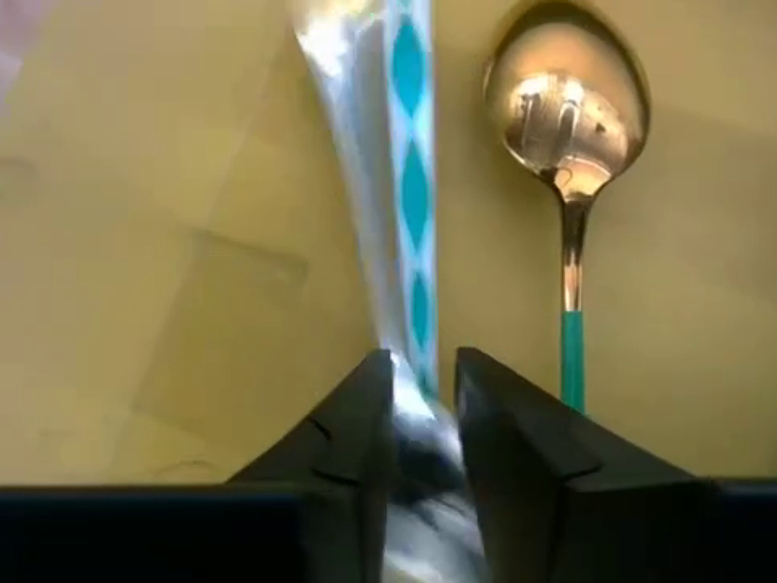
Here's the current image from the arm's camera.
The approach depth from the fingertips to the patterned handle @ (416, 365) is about 3 cm.
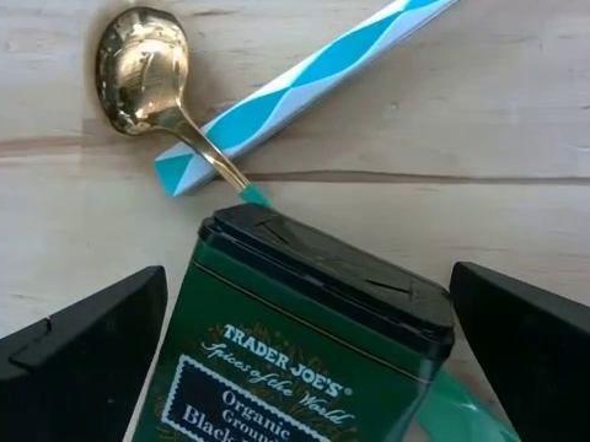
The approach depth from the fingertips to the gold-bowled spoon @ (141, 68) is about 4 cm.
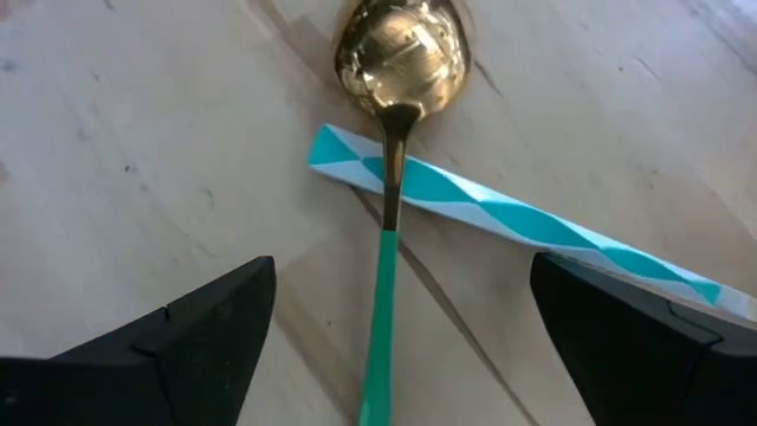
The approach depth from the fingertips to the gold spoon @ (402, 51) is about 2 cm.
